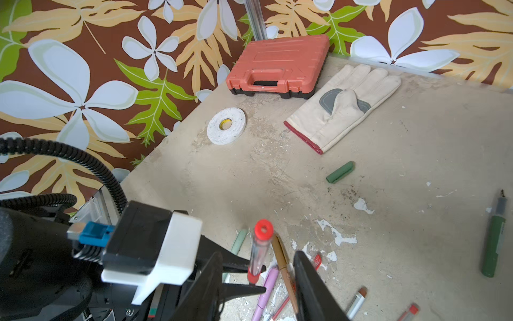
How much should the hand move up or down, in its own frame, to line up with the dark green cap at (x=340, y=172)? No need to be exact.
9 cm down
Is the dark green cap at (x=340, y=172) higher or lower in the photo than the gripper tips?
higher
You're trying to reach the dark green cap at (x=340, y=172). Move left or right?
right
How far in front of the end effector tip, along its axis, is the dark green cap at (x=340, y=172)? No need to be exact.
24 cm
